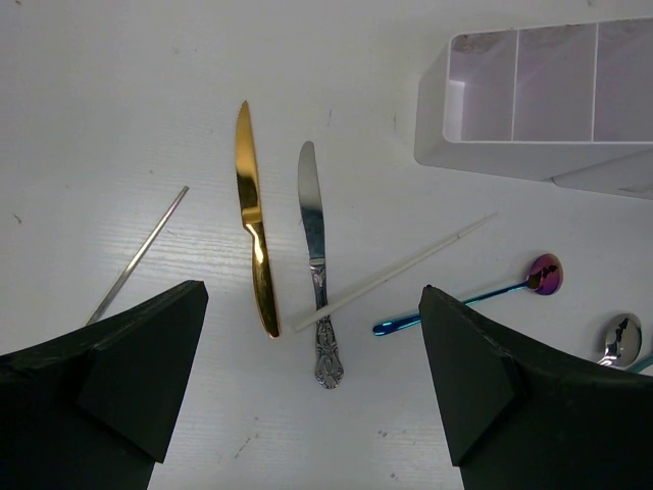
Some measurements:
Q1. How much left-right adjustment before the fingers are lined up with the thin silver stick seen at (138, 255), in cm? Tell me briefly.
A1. Probably 16.1cm left.

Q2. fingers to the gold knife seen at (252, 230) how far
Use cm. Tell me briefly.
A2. Around 22.5cm, I'd say.

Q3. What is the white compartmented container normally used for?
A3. Sorting and storing small items

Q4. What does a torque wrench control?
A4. How tightly a bolt is turned

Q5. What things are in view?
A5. Two knives, spoons, thin sticks, a divided white box, gripper fingers

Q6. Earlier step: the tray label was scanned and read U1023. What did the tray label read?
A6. The tray label read U1023.

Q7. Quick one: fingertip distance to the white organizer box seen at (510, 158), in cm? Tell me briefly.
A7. Looks like 27.3cm.

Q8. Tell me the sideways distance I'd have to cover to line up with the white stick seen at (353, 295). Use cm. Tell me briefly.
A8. 3.0cm right, roughly.

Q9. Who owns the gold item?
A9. Can't tell from the photo

